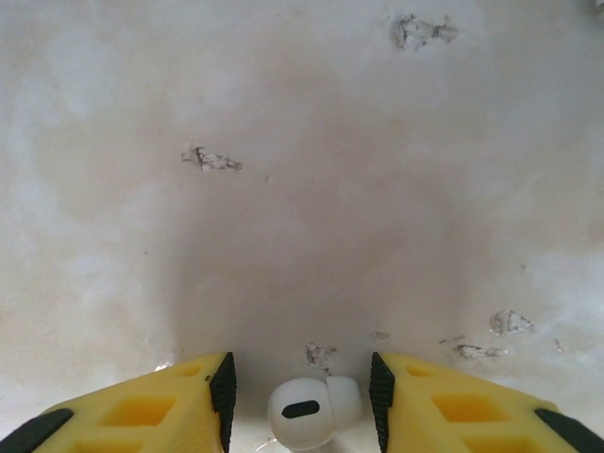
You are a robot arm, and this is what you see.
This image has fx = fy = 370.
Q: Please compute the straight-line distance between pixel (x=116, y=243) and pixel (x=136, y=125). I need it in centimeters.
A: 2.8 cm
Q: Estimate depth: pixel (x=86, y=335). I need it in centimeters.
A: 9.4 cm
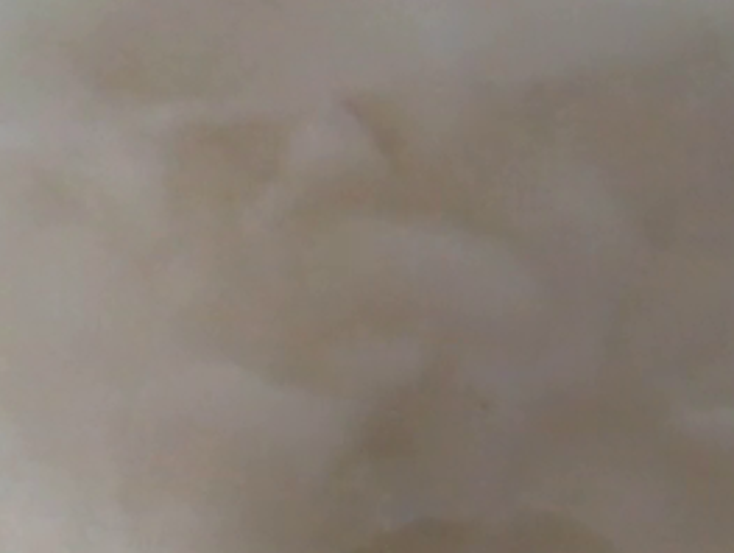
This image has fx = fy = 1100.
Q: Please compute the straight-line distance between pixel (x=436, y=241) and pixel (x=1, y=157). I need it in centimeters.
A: 3.3 cm
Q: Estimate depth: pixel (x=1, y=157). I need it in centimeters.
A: 8.7 cm
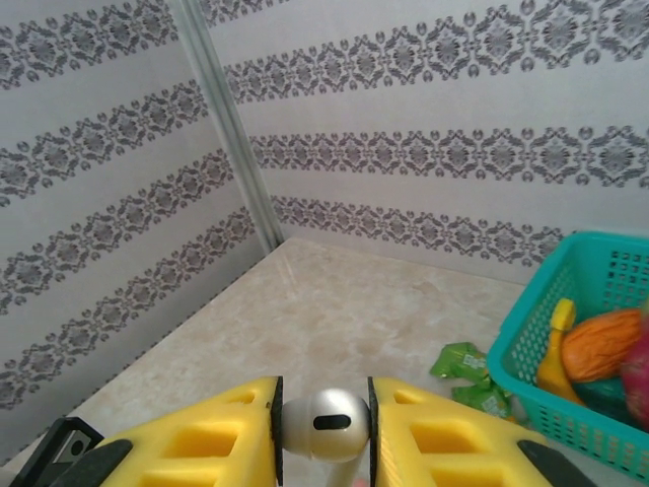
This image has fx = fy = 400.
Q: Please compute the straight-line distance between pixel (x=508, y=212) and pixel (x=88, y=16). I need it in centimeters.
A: 67.7 cm
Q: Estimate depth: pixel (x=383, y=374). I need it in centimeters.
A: 52.0 cm
